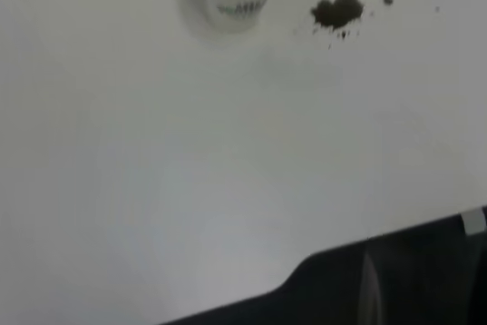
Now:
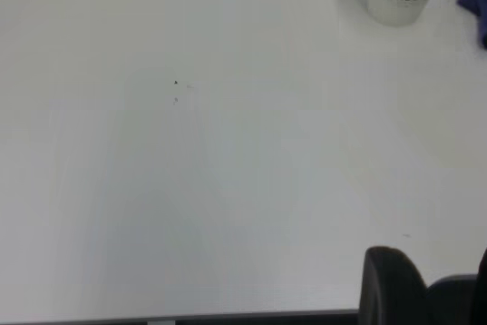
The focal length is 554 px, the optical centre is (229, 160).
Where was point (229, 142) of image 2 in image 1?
[106, 180]
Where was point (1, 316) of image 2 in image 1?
out of view
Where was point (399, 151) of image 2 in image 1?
[257, 157]
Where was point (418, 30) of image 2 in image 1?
[257, 34]
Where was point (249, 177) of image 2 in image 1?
[131, 210]
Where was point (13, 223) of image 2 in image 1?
out of view
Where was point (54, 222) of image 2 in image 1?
out of view
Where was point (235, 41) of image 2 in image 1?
[90, 73]
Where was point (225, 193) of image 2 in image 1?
[112, 231]
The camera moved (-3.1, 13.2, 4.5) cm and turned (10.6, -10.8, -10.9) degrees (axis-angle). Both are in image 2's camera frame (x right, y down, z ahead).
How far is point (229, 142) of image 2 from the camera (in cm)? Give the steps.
Match in image 1: (106, 180)
Lens distortion: small
Corrected for the turn = (106, 180) rotated by (-10.6, 10.8, 10.9) degrees = (199, 268)
Disparity in y = 268 − 142 = 126 px
Pixels from centre = 268 − 160 = 108 px
Depth = (focal length × move down − pixels from centre × move ahead) / disparity = (554 × 13.2 − 108 × 4.5) / 126 = (7312.8 − 486) / 126 = 6826.8 / 126 = 54.2 cm
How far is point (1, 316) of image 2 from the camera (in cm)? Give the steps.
Match in image 1: out of view, so can't triangulate
Depth by eye ≈ 47.2 cm
